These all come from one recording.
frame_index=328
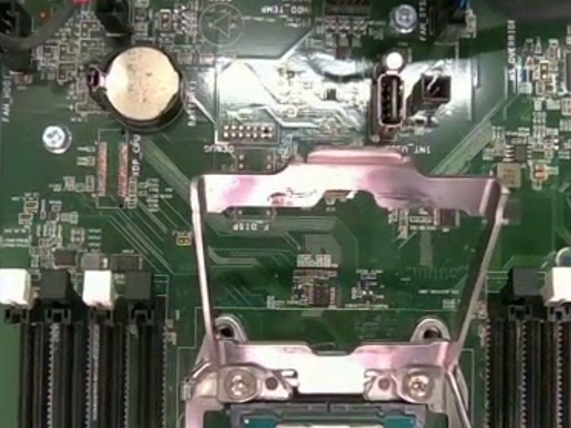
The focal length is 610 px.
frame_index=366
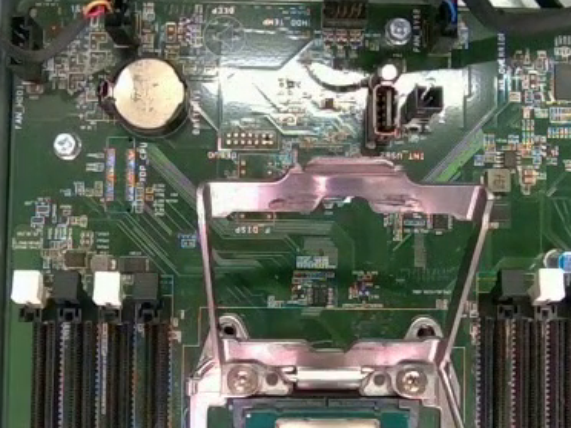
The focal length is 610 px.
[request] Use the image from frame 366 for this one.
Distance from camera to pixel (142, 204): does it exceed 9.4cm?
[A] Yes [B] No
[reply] A
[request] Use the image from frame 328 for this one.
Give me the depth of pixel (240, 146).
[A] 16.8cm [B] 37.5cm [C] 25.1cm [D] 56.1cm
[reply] A
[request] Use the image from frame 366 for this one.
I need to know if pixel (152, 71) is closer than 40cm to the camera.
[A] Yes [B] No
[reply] A
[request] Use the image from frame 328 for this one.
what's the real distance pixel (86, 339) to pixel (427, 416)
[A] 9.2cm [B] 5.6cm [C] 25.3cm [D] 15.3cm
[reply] A
